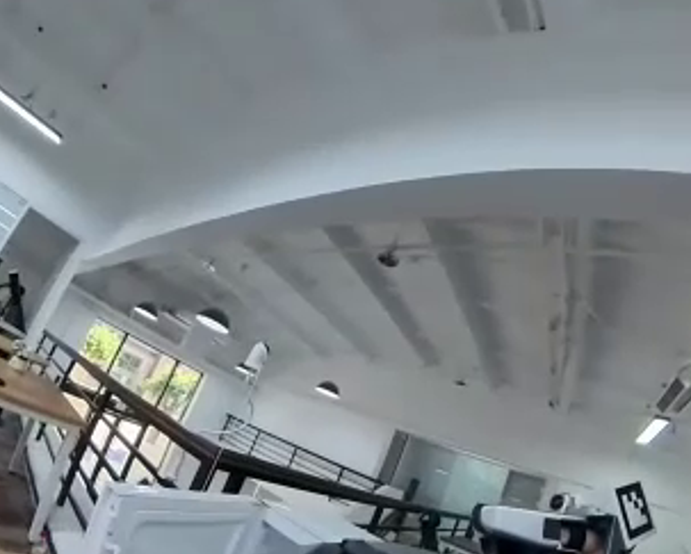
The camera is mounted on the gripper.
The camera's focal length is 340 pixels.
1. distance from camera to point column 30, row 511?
127.3 centimetres
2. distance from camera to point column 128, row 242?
316.6 centimetres
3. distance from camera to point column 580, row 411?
497.2 centimetres
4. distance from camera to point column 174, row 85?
318.8 centimetres
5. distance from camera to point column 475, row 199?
122.8 centimetres
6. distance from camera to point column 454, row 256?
370.9 centimetres
